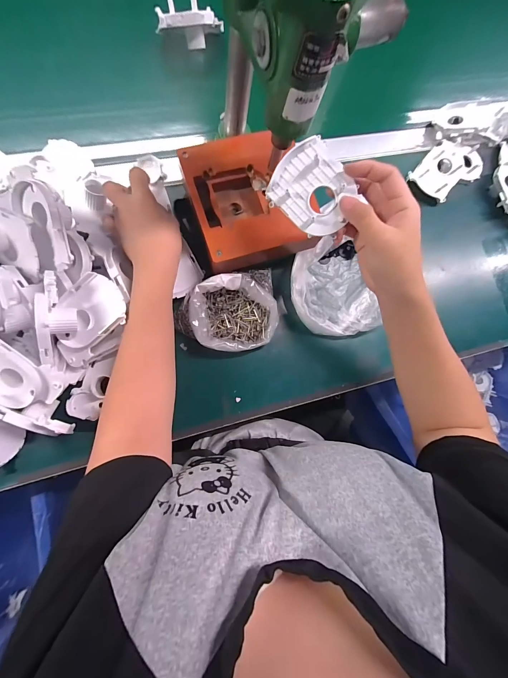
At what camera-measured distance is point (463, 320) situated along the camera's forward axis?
1.606 feet

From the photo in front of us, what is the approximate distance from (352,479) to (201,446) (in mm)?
230

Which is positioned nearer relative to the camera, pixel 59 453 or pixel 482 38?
pixel 59 453

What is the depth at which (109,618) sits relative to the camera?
0.166m

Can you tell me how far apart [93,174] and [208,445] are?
0.401 m

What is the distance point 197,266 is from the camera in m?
0.383

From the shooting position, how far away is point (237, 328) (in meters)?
0.383

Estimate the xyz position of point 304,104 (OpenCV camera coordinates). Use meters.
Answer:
(0.040, -0.186, 0.228)

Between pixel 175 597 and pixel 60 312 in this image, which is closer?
pixel 175 597

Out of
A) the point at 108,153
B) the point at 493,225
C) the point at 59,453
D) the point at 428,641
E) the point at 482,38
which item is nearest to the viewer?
the point at 428,641

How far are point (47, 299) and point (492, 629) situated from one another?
41.4cm

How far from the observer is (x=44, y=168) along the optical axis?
0.348 meters

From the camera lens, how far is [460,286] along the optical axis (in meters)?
0.481

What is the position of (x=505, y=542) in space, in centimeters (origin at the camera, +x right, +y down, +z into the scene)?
(16.5, 13.4, 18.8)

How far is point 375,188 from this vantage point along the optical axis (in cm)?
27.4

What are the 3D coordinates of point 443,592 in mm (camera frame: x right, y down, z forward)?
(120, 160, 181)

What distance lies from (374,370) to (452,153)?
0.362m

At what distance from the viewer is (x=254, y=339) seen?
0.386 metres

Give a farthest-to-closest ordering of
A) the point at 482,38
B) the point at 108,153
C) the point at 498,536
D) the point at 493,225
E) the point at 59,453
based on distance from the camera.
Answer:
the point at 482,38
the point at 493,225
the point at 108,153
the point at 59,453
the point at 498,536

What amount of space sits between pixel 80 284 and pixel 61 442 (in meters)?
0.196

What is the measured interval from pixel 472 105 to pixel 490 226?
21.5cm

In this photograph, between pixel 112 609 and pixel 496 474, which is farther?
pixel 496 474

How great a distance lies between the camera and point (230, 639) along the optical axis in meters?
0.161
